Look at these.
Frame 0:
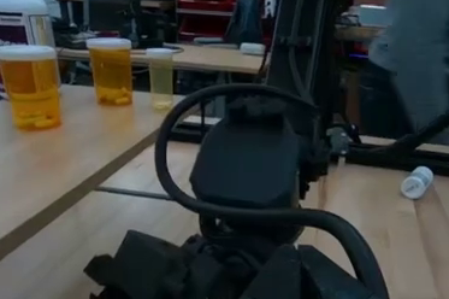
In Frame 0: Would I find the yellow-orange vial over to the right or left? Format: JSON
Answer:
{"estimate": "left"}
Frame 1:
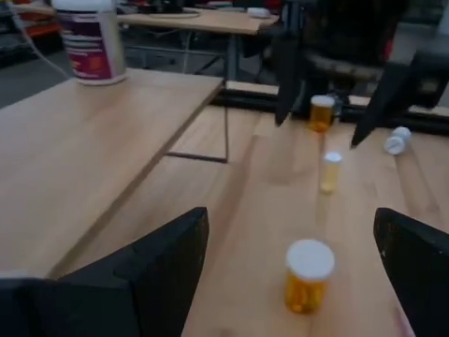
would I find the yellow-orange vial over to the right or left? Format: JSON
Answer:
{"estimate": "right"}
